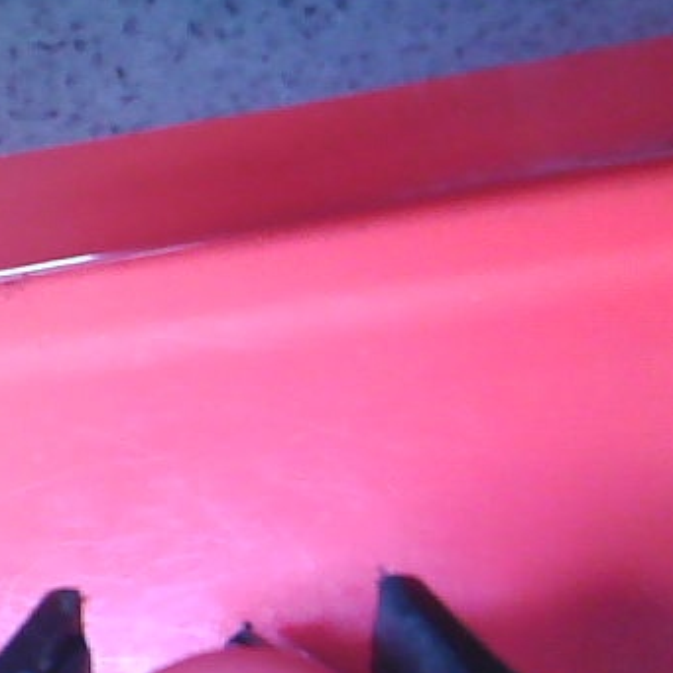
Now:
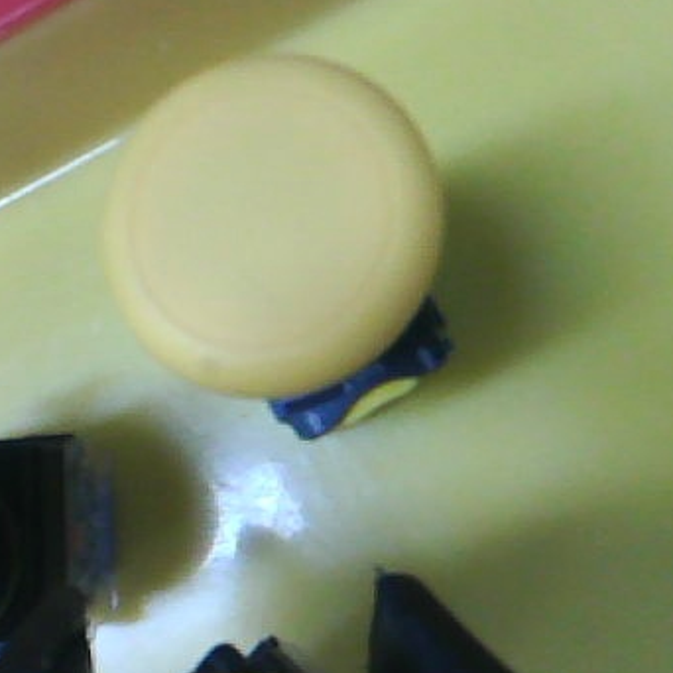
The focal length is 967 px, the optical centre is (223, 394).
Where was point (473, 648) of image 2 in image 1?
on the gripper
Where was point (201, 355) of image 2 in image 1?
moved
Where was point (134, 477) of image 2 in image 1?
out of view
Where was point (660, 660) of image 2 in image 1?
out of view
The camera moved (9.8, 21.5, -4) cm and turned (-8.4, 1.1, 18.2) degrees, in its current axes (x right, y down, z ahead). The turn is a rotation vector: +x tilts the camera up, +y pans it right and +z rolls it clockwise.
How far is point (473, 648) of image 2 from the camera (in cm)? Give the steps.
Match in image 1: it moves with the camera, so can't triangulate
Depth by eye ≈ 9.4 cm
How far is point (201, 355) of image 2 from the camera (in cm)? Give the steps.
Match in image 1: it moved, so can't triangulate
Depth by eye ≈ 10.7 cm
